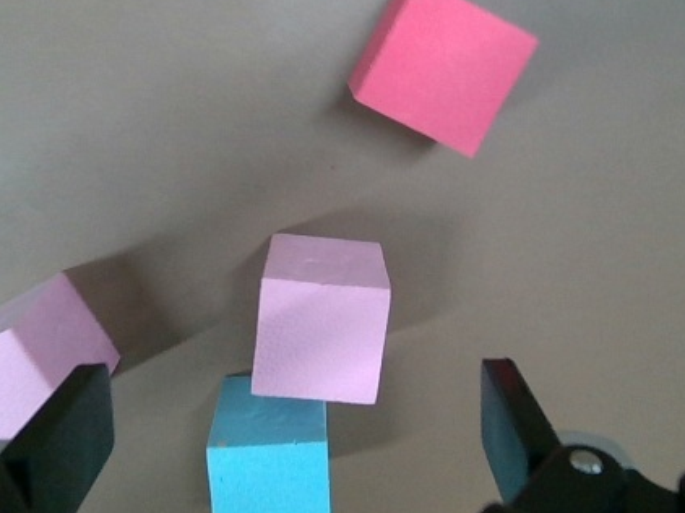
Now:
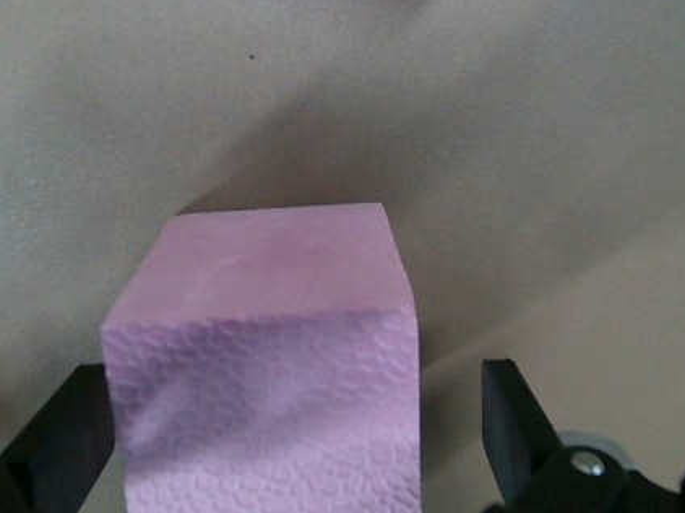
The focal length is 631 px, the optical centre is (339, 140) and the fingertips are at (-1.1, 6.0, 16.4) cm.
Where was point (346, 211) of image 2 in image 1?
[362, 245]
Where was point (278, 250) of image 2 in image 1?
[331, 259]
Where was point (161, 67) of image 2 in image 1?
[283, 159]
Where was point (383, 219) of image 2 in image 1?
[380, 251]
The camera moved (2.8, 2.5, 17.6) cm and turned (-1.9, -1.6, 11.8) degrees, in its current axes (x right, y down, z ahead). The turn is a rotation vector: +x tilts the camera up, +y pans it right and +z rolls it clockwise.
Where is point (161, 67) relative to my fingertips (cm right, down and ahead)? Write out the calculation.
Match in image 1: (283, 159)
Lens distortion: small
Corrected for the turn = (283, 159) rotated by (1.9, 1.6, -11.8) degrees = (304, 147)
Shift in x = 304 − 161 = 143 px
Pixels from centre = 304 − 339 = -35 px
Depth = (focal length × move right − pixels from centre × move ahead) / shift = (631 × 2.8 − (-35) × 17.6) / 143 = (1766.8 − (-616)) / 143 = 2382.8 / 143 = 16.7 cm
Right of the camera = (x − centre x) × depth / focal length = (161 − 339) × 16.7 / 631 = -4.7 cm
Down from the camera = (y − centre y) × depth / focal length = (67 − 140) × 16.7 / 631 = -1.9 cm
From the fingertips = (right, down, depth) − fingertips = (-4.7, -1.9, 16.7) − (-1.1, 6.0, 16.4) = (-3.6, -7.9, 0.3) cm
Between the fingers? no
